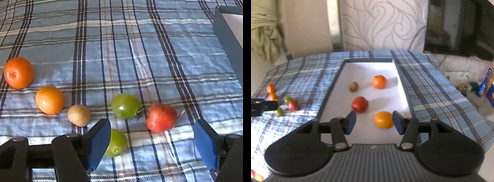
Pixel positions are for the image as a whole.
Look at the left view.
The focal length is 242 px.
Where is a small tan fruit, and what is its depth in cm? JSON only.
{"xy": [79, 115], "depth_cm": 23.0}
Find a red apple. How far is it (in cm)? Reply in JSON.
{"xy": [161, 117], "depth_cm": 22.7}
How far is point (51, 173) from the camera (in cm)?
19.5
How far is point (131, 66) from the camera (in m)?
0.31
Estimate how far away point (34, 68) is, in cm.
29.9
